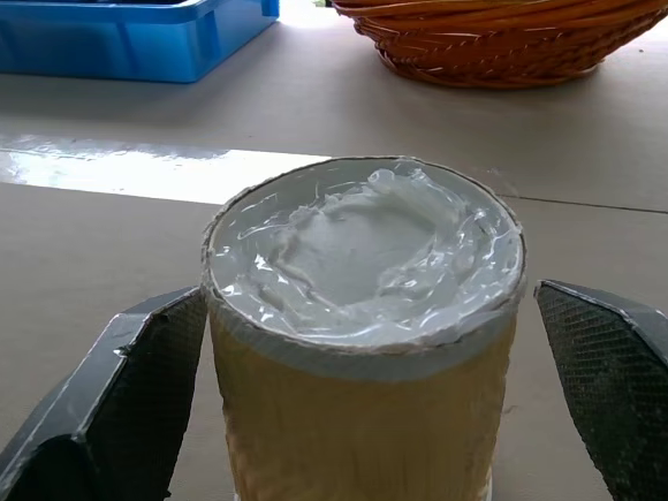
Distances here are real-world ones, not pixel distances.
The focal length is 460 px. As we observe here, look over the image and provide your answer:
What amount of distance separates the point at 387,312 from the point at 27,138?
32.0 centimetres

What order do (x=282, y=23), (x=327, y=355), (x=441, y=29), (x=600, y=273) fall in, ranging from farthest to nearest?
(x=282, y=23) → (x=441, y=29) → (x=600, y=273) → (x=327, y=355)

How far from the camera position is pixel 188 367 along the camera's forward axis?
0.275 feet

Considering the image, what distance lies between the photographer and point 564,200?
216mm

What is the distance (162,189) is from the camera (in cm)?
23.9

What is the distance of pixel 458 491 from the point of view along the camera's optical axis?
86mm

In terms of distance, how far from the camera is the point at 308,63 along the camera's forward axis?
378 millimetres

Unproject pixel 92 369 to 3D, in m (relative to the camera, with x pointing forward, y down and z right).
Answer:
(0.064, 0.017, -0.034)

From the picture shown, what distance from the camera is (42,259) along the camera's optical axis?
0.636 feet

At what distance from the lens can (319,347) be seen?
6.1 centimetres

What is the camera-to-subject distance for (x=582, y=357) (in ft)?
0.272

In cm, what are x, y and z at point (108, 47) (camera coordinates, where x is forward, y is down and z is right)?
(34.7, -15.8, -17.5)

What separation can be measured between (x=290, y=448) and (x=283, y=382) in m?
0.016

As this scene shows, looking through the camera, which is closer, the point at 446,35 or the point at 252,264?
the point at 252,264

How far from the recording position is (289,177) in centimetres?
9.2

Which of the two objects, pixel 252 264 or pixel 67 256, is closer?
pixel 252 264

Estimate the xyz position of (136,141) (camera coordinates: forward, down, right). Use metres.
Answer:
(0.284, -0.069, -0.125)

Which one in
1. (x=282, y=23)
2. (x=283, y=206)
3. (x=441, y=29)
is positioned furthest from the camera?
(x=282, y=23)

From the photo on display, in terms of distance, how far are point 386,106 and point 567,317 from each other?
0.810 feet

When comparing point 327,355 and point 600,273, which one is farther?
point 600,273

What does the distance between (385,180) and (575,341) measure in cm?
4.7

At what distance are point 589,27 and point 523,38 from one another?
0.113 ft

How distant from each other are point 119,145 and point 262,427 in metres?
0.256
